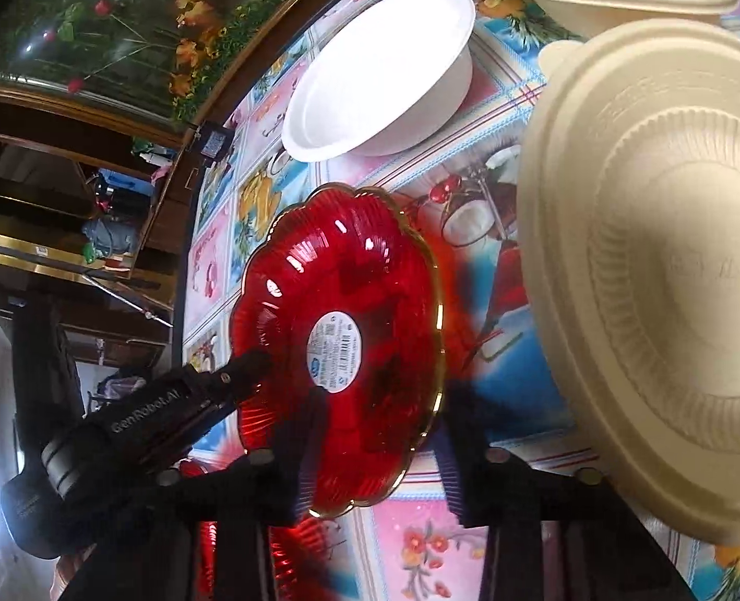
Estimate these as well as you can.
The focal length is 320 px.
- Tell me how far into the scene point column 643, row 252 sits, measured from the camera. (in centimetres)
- About 7.7 cm
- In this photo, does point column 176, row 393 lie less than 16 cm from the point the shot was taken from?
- Yes
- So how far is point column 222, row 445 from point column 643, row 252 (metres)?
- About 0.325 m
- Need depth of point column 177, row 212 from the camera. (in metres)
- About 1.263 m
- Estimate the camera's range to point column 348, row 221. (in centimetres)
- About 15.5 cm
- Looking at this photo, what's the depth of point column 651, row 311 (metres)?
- About 0.074 m
